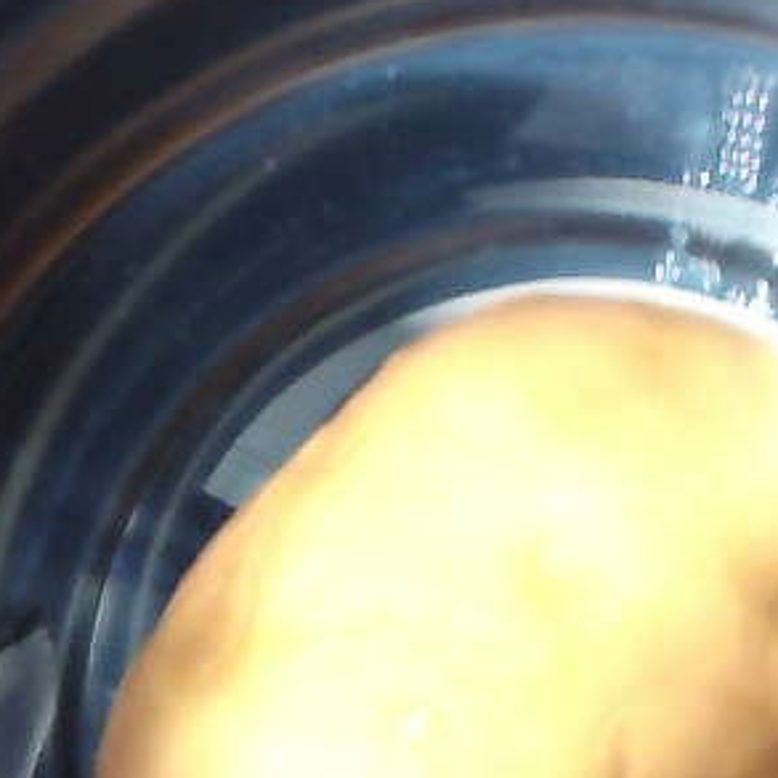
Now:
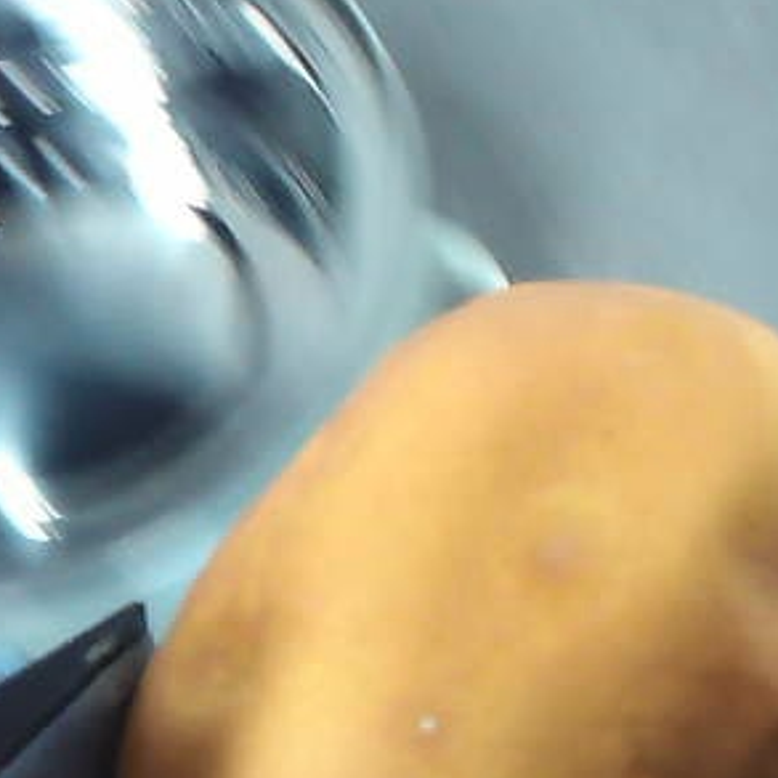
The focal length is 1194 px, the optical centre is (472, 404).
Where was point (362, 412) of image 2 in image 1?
moved
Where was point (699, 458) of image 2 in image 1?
moved
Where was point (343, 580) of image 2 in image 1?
moved
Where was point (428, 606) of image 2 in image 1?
moved
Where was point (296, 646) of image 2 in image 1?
moved
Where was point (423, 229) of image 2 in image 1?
out of view
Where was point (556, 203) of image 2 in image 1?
out of view
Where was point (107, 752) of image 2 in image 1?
on the gripper
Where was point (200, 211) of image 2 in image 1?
out of view
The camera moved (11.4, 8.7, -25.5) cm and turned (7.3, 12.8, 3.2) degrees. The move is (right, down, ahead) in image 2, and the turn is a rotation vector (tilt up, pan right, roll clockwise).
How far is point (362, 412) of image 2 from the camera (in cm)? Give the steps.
Match in image 1: it moved, so can't triangulate
Depth ≈ 10.9 cm
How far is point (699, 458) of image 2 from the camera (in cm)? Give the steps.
Match in image 1: it moved, so can't triangulate
Depth ≈ 9.9 cm
